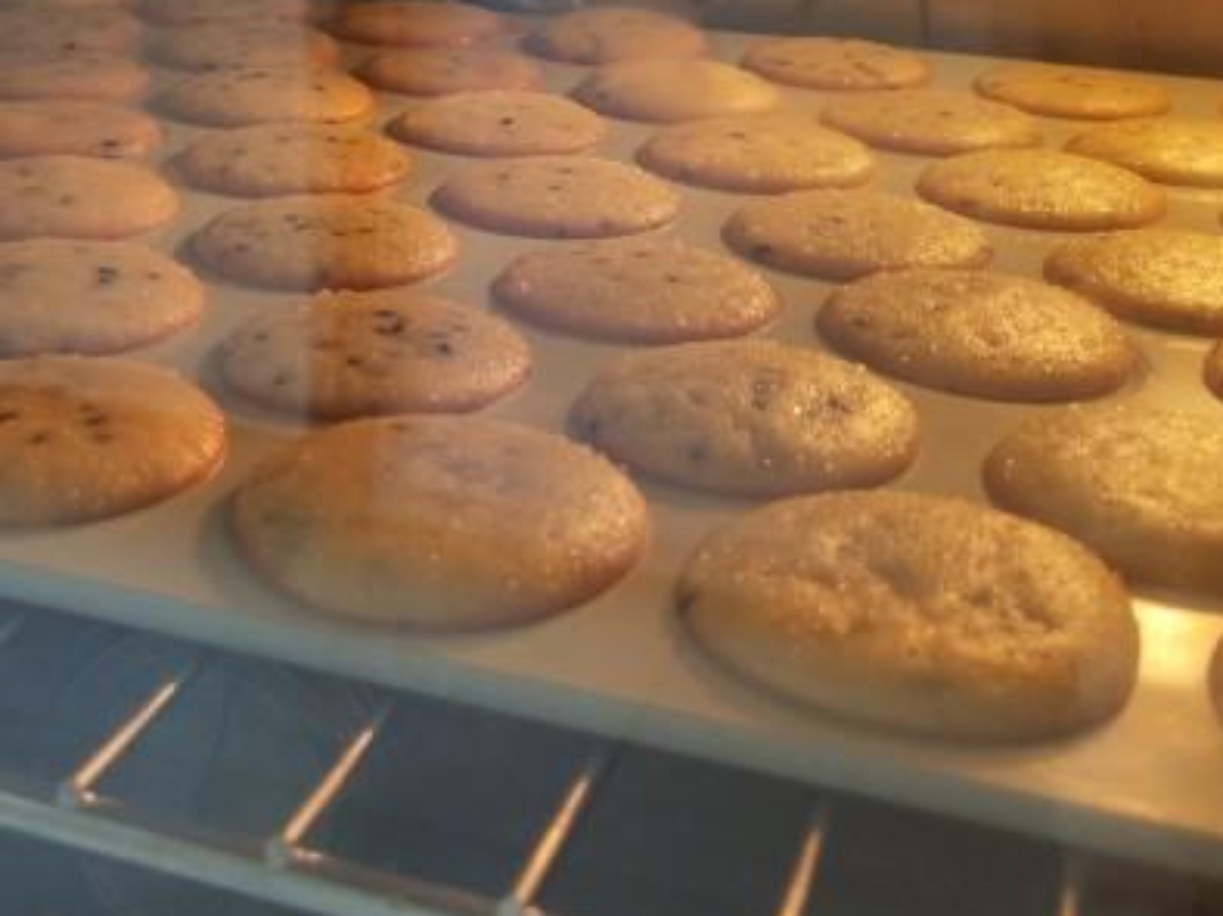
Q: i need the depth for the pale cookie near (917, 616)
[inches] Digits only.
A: 12.0
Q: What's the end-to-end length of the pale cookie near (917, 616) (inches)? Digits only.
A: 1.9
